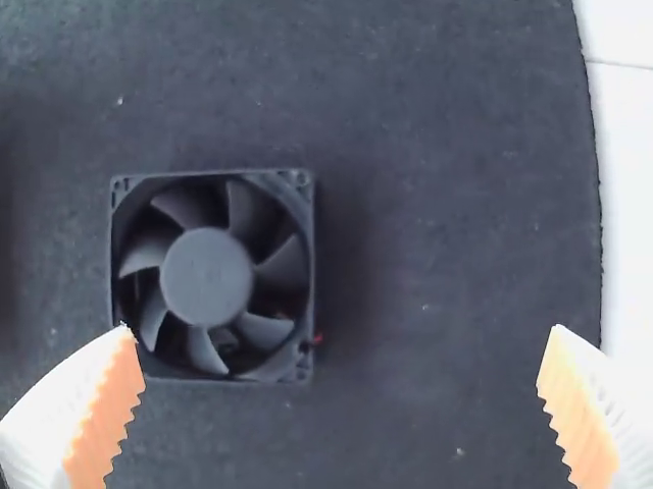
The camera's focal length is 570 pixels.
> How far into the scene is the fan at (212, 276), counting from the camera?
That's 23.7 centimetres.
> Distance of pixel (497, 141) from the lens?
Approximately 26.7 centimetres.
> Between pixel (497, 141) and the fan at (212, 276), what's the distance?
Roughly 15.2 centimetres.
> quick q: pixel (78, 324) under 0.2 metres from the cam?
no
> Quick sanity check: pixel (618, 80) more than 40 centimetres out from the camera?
no
